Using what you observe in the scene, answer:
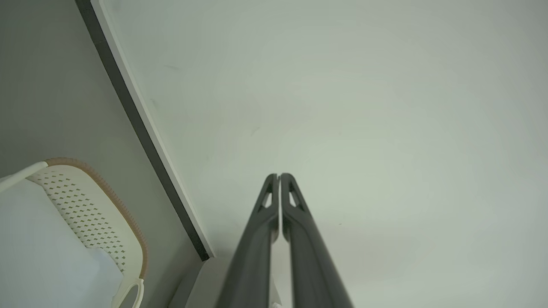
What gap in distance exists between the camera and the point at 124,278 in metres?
0.426

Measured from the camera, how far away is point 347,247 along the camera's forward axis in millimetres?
809

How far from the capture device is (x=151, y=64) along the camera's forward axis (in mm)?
548

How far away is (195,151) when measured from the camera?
661 millimetres

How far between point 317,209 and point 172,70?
618 mm

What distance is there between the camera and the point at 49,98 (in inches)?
16.22

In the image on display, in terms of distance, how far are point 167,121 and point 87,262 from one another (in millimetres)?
396

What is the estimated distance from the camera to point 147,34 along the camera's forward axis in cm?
51.4

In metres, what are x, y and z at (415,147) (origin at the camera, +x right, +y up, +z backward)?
(0.412, 0.047, -0.602)

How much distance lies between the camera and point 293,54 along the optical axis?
516mm

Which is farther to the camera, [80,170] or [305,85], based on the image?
[305,85]

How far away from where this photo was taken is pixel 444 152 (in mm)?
601

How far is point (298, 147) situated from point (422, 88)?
0.358 meters

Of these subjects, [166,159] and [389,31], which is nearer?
[389,31]

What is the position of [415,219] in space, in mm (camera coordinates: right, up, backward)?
(495, -195, -720)

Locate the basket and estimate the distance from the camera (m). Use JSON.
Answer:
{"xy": [92, 214], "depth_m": 0.395}

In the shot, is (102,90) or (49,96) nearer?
(49,96)

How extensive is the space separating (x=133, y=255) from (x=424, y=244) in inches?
36.86
